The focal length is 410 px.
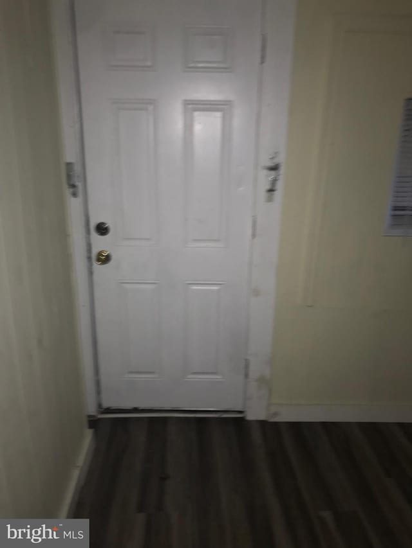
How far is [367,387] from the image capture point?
2.20 m

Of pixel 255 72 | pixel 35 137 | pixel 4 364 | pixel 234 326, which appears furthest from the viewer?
pixel 234 326

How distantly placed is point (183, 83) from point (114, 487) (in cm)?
181

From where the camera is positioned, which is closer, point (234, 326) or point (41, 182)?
point (41, 182)

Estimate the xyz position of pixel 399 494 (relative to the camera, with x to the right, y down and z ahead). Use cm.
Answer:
(85, 98, 180)

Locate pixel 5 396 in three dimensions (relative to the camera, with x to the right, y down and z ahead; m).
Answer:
(-0.59, 0.36, 1.19)

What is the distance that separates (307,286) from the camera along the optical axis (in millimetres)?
2016

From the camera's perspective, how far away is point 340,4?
1.67 meters

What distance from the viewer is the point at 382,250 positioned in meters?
1.96

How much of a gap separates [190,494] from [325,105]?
70.9 inches

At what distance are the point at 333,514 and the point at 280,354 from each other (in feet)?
2.43

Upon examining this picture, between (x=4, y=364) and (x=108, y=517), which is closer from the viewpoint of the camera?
(x=4, y=364)

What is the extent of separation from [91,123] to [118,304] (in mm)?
870

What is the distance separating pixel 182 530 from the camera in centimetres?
162

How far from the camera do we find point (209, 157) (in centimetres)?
187

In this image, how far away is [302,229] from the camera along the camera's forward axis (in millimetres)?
1951

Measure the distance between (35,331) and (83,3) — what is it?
4.40ft

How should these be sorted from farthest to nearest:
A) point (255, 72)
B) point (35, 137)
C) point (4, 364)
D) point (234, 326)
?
point (234, 326) > point (255, 72) > point (35, 137) > point (4, 364)

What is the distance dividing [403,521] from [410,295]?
100cm

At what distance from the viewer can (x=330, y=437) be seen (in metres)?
2.13

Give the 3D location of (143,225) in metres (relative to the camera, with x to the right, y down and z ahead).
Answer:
(-0.30, -0.23, 1.96)

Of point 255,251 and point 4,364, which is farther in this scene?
point 255,251

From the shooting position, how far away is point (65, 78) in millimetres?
1722
